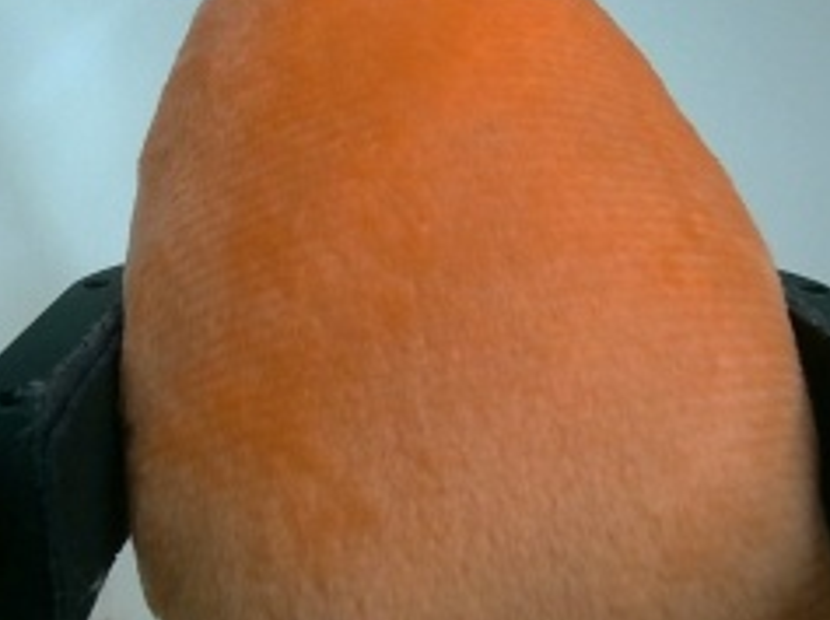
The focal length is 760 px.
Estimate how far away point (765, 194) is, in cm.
21.3
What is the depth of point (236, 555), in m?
0.062
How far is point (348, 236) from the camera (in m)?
0.066
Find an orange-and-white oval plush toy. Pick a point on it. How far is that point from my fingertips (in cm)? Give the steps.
Where the fingertips would meet: pixel (439, 310), depth ≈ 11.4 cm
Orange-and-white oval plush toy: pixel (474, 471), depth ≈ 6.0 cm
Ahead = object depth - fingertip depth = 6.0 - 11.4 = -5.4 cm
Right of the fingertips ≈ -0.2 cm
Down from the fingertips ≈ 0.9 cm
Total distance = sqrt(ahead^2 + right^2 + down^2) = sqrt((-5.4)^2 + (-0.2)^2 + 0.9^2) = 5.5 cm
